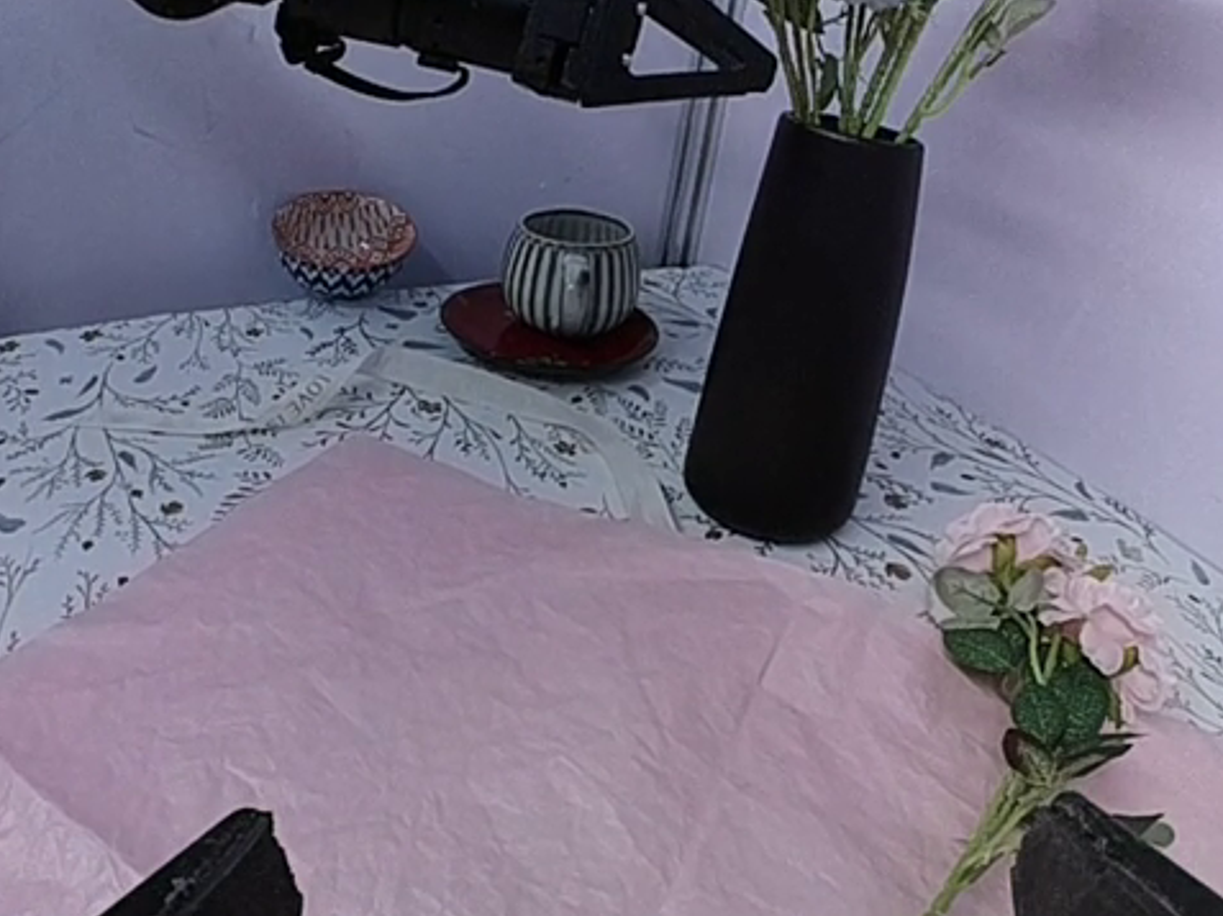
Input: Which direction should a lid resting on the black vase be shifted in the image to cover the mug instead, right or left?
[1] left
[2] right
Output: 1
Input: If the image were spun half a turn in its own plane, would the black vase lie to the right or left of the mug?
[1] right
[2] left
Output: 2
